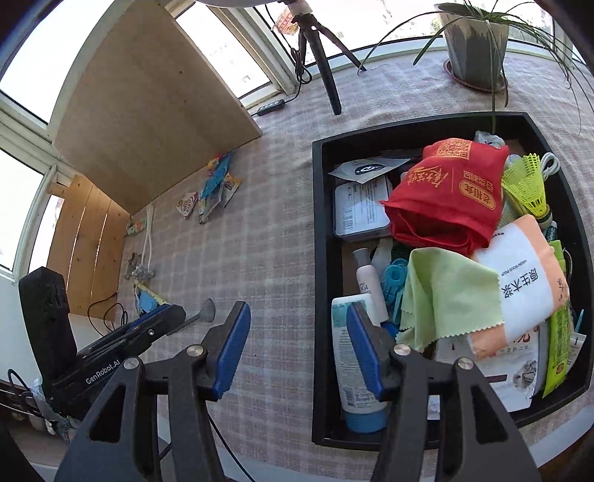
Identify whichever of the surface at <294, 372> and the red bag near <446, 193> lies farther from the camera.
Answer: The surface at <294, 372>.
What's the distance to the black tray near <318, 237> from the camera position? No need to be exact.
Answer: 23cm.
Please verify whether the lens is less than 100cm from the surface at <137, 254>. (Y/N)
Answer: Y.
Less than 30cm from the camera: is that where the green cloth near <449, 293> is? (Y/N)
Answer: Y.
